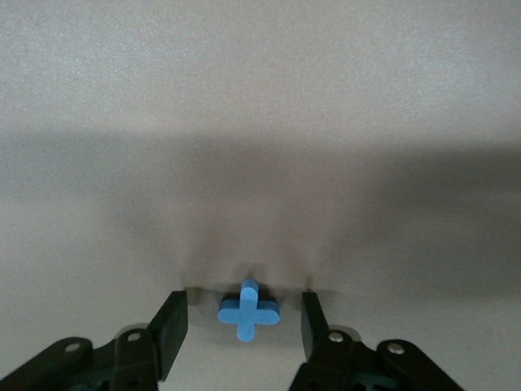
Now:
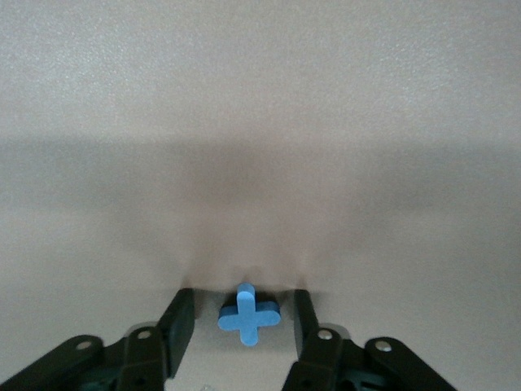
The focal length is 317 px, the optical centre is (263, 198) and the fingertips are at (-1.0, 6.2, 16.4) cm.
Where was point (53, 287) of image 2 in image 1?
[51, 282]
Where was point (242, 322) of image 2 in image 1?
[241, 317]
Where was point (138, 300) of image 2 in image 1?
[137, 296]
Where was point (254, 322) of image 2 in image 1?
[253, 319]
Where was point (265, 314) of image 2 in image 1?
[265, 313]
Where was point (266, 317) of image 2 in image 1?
[266, 315]
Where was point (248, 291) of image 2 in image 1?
[252, 287]
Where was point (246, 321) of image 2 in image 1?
[245, 316]
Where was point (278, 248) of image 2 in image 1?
[282, 245]
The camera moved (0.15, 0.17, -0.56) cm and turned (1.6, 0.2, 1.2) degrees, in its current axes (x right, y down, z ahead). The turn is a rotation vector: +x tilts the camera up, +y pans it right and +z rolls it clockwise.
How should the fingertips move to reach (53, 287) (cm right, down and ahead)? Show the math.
Same point in image 1: (51, 282)
Lens distortion: small
With the camera's turn undone = (51, 282) rotated by (-1.6, -0.2, -1.2) degrees = (50, 296)
Parallax in y = 296 - 287 = 9 px, too small to triangulate
Depth ≈ 15.3 cm
Right of the camera ≈ -10.3 cm
Down from the camera ≈ 4.3 cm
Offset = (right, down, depth) - fingertips = (-10.3, 4.3, 15.3) - (-1.0, 6.2, 16.4) = (-9.3, -1.9, -1.1) cm
Would the fingertips close on that exact spot? no
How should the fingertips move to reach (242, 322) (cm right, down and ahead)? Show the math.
Same point in image 1: (241, 317)
Lens distortion: small
With the camera's turn undone = (241, 317) rotated by (-1.6, -0.2, -1.2) degrees = (242, 328)
Parallax in y = 328 - 322 = 6 px, too small to triangulate
Depth ≈ 14.6 cm
Right of the camera = (x - centre x) * depth / focal length = (242 - 263) * 14.6 / 317 = -1.0 cm
Down from the camera = (y - centre y) * depth / focal length = (322 - 198) * 14.6 / 317 = 5.7 cm
Offset = (right, down, depth) - fingertips = (-1.0, 5.7, 14.6) - (-1.0, 6.2, 16.4) = (0.0, -0.5, -1.8) cm
Would the fingertips close on that exact spot? yes
